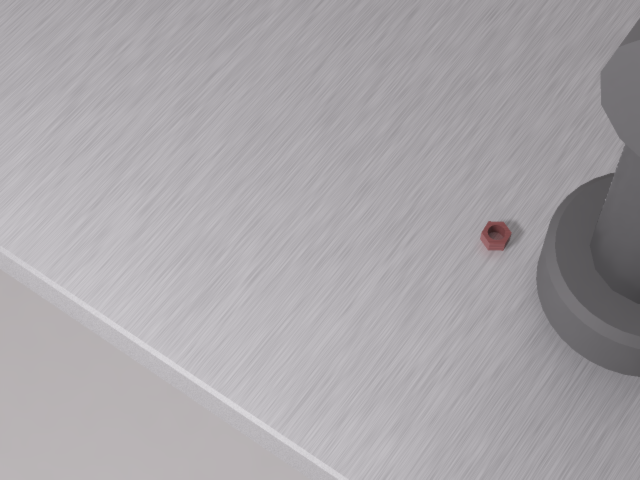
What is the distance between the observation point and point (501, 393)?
0.565 metres

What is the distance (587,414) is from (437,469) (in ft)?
0.243

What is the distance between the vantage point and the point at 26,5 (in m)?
0.687

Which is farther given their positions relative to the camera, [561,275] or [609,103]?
[561,275]

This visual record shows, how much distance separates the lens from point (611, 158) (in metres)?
0.632

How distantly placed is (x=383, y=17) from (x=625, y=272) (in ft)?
0.730

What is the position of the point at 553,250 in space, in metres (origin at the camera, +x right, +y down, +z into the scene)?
(0.106, 0.005, 0.563)

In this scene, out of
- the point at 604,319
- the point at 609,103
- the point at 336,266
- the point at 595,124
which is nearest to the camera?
the point at 609,103

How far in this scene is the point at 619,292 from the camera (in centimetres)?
55.0

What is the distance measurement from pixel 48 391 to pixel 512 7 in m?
0.833

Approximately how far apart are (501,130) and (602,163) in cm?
5.4

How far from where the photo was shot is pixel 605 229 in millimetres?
535

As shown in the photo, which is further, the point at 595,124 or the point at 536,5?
the point at 536,5

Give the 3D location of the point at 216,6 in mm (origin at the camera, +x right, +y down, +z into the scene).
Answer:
(-57, -130, 686)

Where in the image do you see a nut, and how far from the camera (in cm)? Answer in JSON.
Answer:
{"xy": [499, 229], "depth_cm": 60.7}

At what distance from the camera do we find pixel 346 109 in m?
0.649

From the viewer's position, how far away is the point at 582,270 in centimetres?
55.7

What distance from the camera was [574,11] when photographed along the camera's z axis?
0.683 meters
